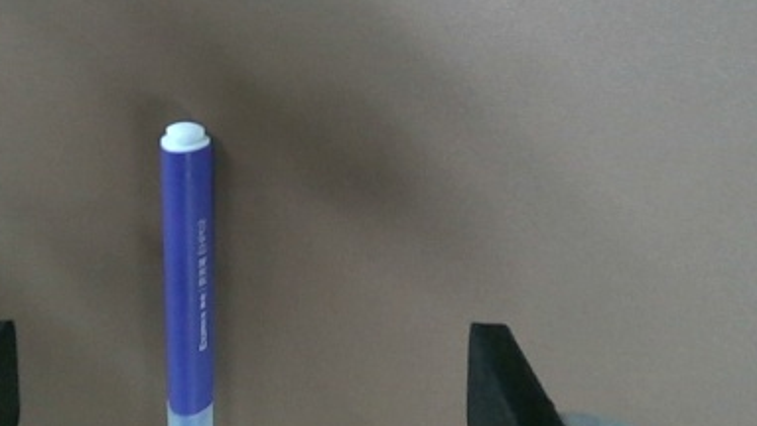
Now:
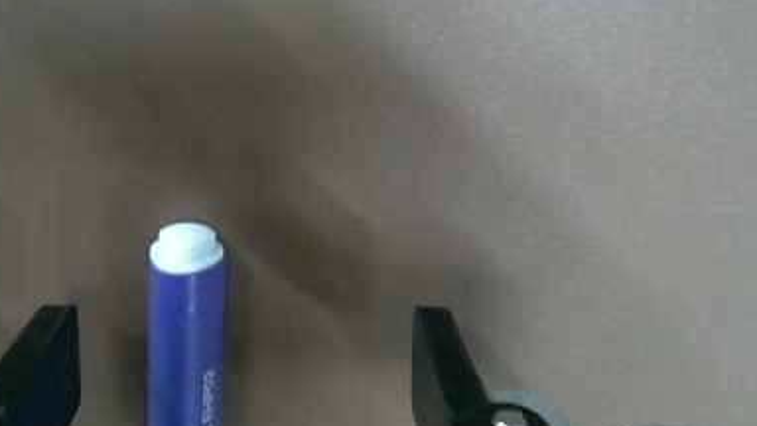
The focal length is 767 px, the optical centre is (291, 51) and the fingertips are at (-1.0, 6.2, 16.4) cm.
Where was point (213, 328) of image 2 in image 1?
[205, 190]
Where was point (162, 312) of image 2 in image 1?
[170, 179]
